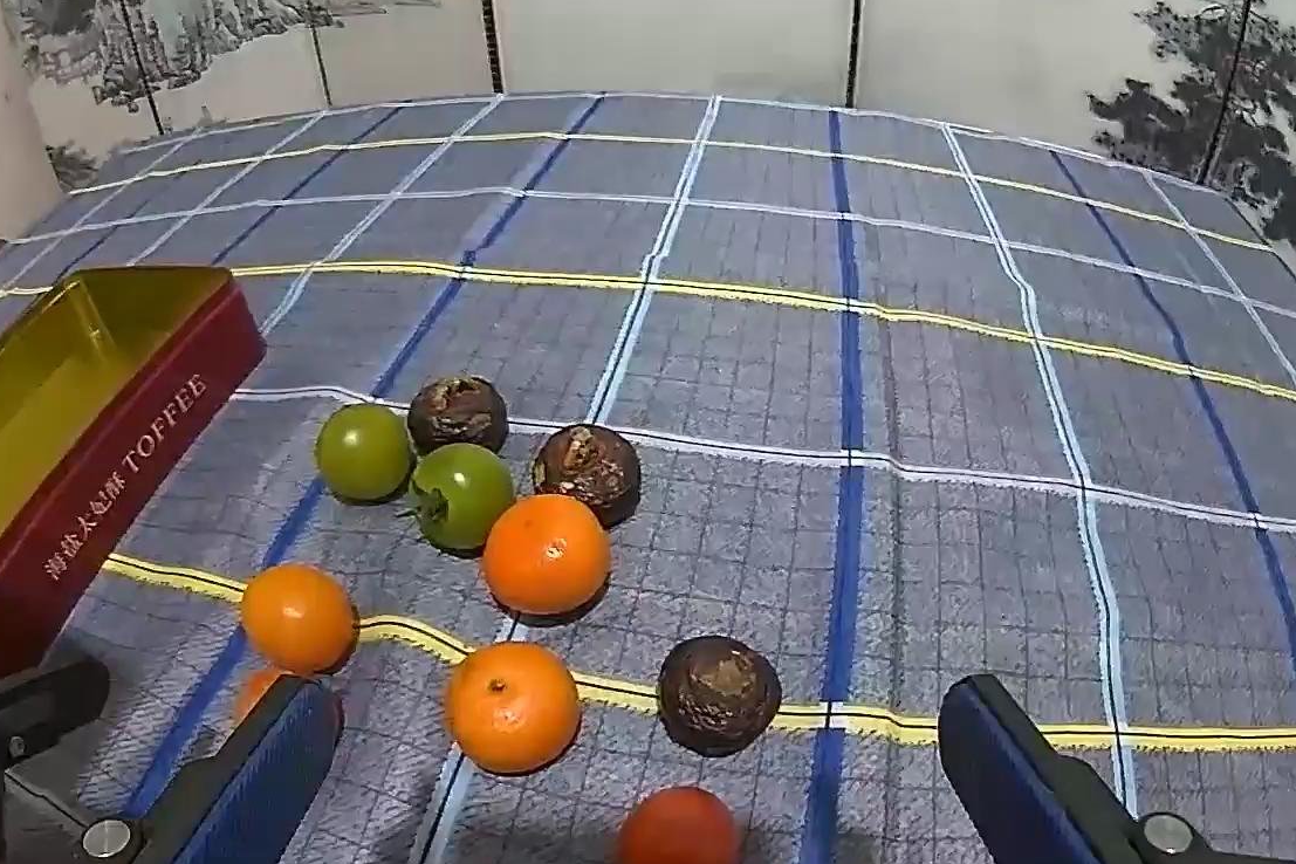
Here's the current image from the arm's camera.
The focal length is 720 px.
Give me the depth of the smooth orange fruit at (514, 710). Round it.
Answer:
The camera is 7 inches from the smooth orange fruit at (514, 710).
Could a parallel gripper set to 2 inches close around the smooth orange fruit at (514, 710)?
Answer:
Yes
